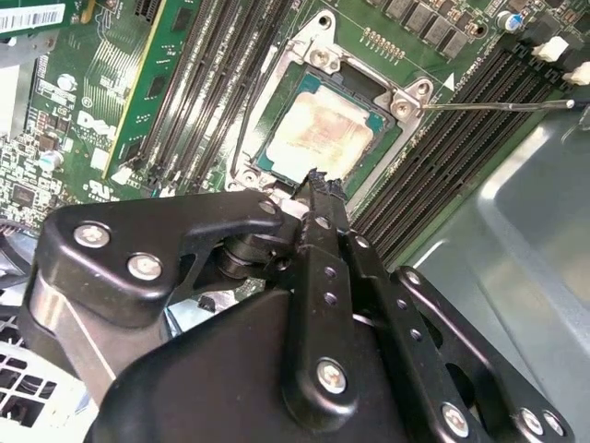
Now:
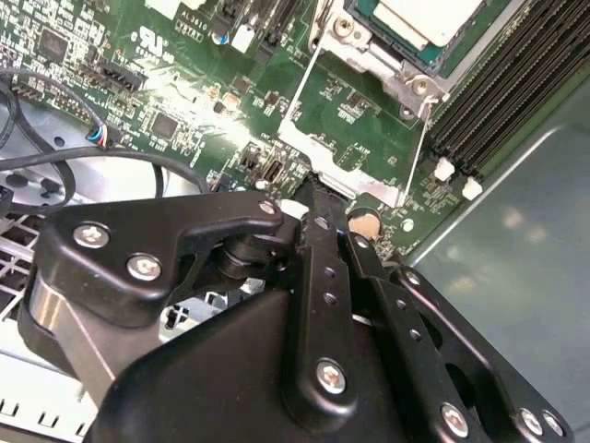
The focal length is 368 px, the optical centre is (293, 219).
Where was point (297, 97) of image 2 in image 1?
hidden
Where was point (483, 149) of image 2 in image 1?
[388, 253]
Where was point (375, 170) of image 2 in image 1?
hidden
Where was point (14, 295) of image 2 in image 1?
[4, 394]
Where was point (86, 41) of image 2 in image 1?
[48, 192]
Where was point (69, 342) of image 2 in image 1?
on the gripper
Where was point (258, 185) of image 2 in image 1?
hidden
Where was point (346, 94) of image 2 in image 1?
hidden
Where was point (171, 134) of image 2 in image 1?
hidden
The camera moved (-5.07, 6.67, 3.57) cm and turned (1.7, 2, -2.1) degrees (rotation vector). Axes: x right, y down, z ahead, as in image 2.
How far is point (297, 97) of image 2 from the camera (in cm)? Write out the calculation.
Same point in image 1: hidden, so can't triangulate
Depth ≈ 17.8 cm
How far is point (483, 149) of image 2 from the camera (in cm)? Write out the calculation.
Same point in image 1: (388, 253)
Lens distortion: small
With the camera's turn undone = (388, 253) rotated by (-1.7, -2, 2.1) degrees = (373, 267)
Parallax in y = 267 − 149 = 118 px
Pixels from centre = 267 − 219 = 48 px
Depth = (focal length × move down − pixels from centre × move ahead) / parallax = (368 × 6.67 − 48 × 3.57) / 118 = (2454.56 − 171.36) / 118 = 2283.2 / 118 = 19.3 cm
